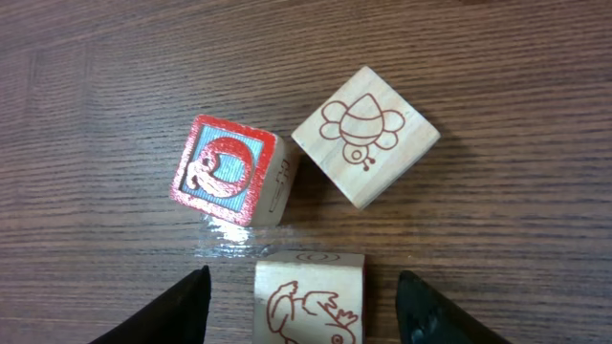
Query: A curtain drawn sideways across the camera's view hides the pale wooden cube at 366,135 sooner than the red-faced cube at 232,182. Was it drawn from the right or left? Return JSON.
Result: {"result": "right"}
Query: To guard the pale wooden cube at 366,135 against a sideways collision with the red-faced cube at 232,182, on which side of the pale wooden cube at 366,135 should a bumper go, right or left? Return JSON.
Result: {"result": "left"}
